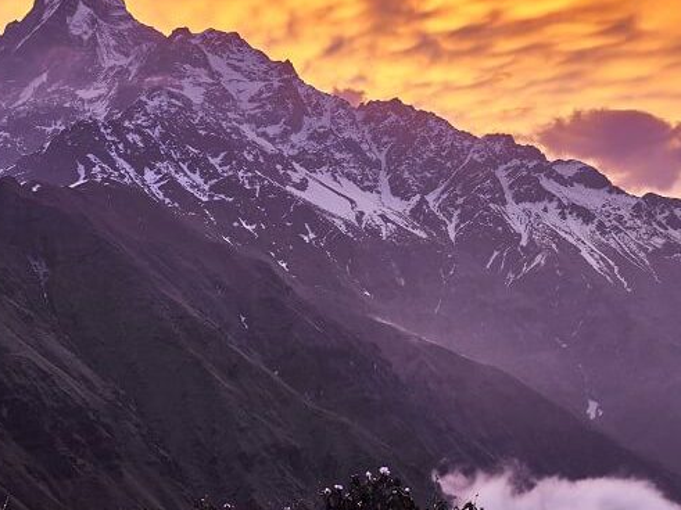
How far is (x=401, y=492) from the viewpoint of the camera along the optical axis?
138ft

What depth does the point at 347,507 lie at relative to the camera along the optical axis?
141ft

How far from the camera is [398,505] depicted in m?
41.2

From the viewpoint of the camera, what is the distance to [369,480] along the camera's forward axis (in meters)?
43.4
